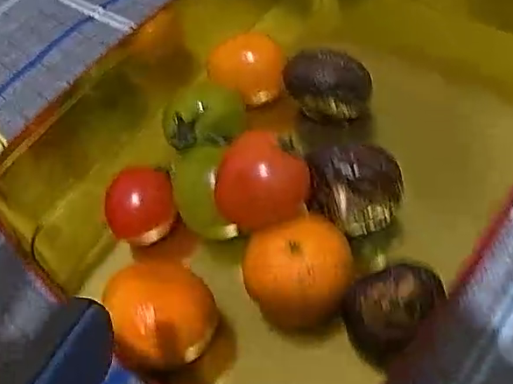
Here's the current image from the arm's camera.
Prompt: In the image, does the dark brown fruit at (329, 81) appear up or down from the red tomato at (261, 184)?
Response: Up.

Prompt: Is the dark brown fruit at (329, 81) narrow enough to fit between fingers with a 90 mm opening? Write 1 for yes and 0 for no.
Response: 1

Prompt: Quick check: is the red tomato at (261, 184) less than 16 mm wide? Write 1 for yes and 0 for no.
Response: 0

